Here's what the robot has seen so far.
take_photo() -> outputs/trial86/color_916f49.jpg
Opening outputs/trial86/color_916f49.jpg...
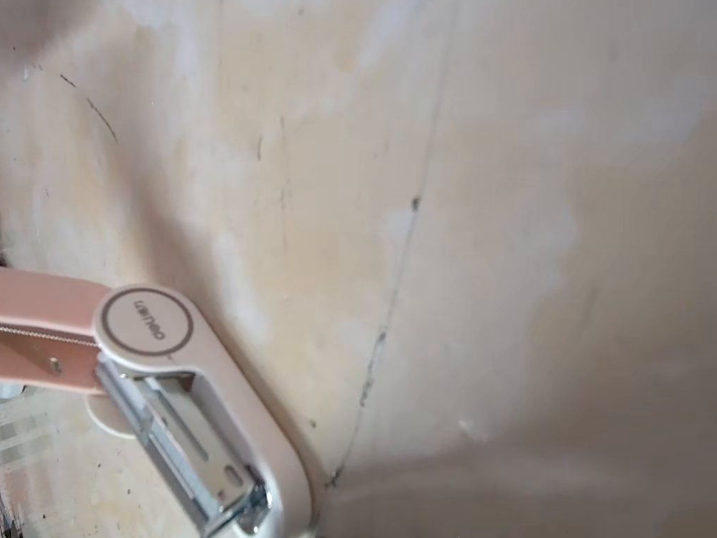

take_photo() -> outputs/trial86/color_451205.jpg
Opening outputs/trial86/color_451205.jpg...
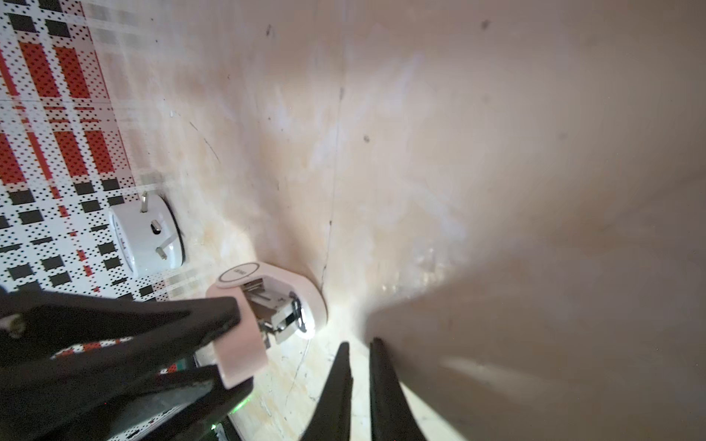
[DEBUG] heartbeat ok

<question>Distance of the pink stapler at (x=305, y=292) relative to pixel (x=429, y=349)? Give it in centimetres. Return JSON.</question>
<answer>{"value_cm": 5.8}</answer>
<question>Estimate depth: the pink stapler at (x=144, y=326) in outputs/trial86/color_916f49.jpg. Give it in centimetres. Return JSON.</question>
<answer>{"value_cm": 9.9}</answer>
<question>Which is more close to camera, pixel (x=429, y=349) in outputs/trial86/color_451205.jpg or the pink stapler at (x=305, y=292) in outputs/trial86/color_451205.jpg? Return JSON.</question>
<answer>{"value": "pixel (x=429, y=349) in outputs/trial86/color_451205.jpg"}</answer>
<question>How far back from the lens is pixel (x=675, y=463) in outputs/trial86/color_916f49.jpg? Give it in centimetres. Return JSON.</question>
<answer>{"value_cm": 5.5}</answer>
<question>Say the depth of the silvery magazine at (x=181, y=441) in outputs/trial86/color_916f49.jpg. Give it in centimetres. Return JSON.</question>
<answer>{"value_cm": 9.0}</answer>
